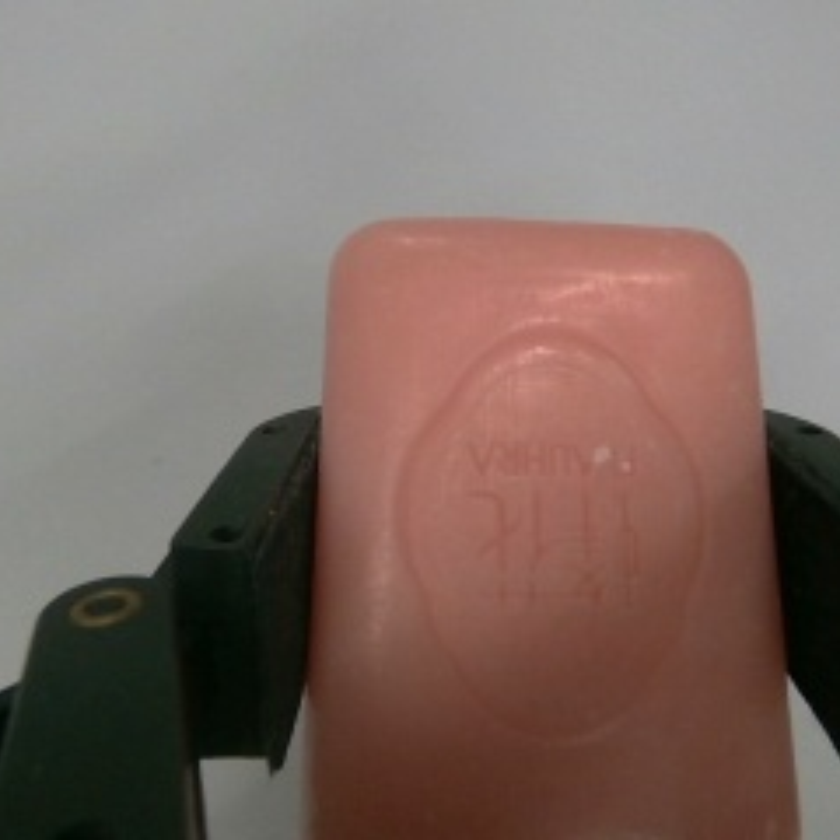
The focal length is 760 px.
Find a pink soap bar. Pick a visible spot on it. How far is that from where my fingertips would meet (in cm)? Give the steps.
Where the fingertips would meet: pixel (516, 470), depth ~ 11.4 cm
Pink soap bar: pixel (547, 673), depth ~ 7.7 cm
Ahead = object depth - fingertip depth = 7.7 - 11.4 = -3.7 cm
Right of the fingertips ~ 0.0 cm
Down from the fingertips ~ 1.8 cm
Distance = sqrt(ahead**2 + right**2 + down**2) = sqrt((-3.7)**2 + 0.0**2 + 1.8**2) = 4.1 cm
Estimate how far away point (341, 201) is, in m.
0.166
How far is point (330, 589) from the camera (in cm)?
8.0
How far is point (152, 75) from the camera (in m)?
0.173
